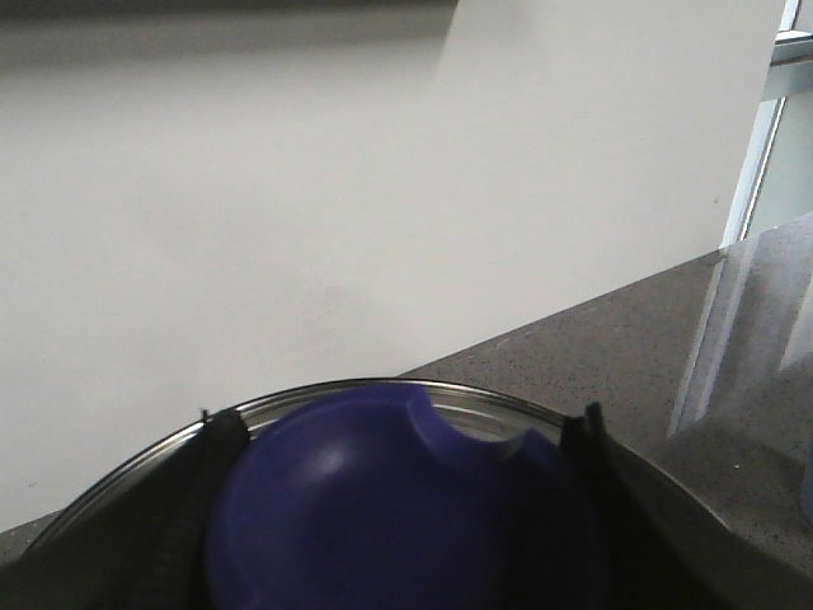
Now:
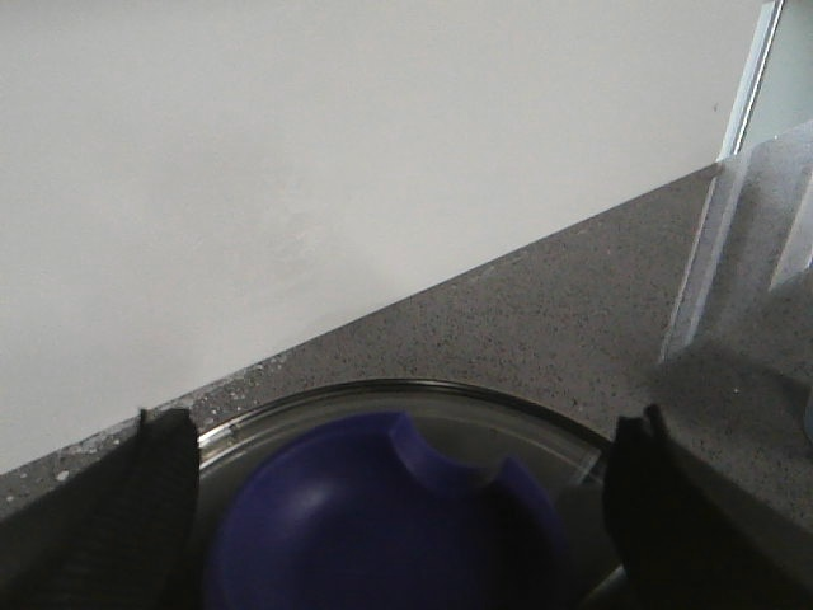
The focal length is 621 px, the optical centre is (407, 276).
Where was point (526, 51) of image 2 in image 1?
[541, 146]
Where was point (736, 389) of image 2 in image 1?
[736, 464]
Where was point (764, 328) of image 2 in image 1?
[763, 408]
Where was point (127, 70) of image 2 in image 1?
[199, 156]
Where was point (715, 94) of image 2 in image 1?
[716, 188]
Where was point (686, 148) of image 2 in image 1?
[690, 235]
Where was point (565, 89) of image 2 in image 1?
[576, 180]
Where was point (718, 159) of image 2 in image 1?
[720, 247]
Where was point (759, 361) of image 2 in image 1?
[758, 439]
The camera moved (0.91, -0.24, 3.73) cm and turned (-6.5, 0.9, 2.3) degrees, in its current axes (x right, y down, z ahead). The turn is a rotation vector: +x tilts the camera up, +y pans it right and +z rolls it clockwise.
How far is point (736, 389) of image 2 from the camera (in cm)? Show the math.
Match in image 1: (736, 464)
Lens distortion: small
Corrected for the turn = (736, 464) rotated by (6.5, -0.9, -2.3) degrees = (721, 376)
Shift in x = 721 − 736 = -15 px
Pixels from centre = 721 − 407 = 314 px
Depth = (focal length × move right − pixels from centre × move ahead) ÷ shift = (621 × 0.91 − 314 × 3.73) ÷ (-15) = (565.11 − 1171.22) ÷ (-15) = -606.11 ÷ (-15) = 40.4 cm
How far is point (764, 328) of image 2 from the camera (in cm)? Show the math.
Match in image 1: (763, 408)
Lens distortion: small
Corrected for the turn = (763, 408) rotated by (6.5, -0.9, -2.3) degrees = (748, 321)
Shift in x = 748 − 764 = -16 px
Pixels from centre = 748 − 407 = 341 px
Depth = (focal length × move right − pixels from centre × move ahead) ÷ shift = (621 × 0.91 − 341 × 3.73) ÷ (-16) = (565.11 − 1271.93) ÷ (-16) = -706.82 ÷ (-16) = 44.2 cm
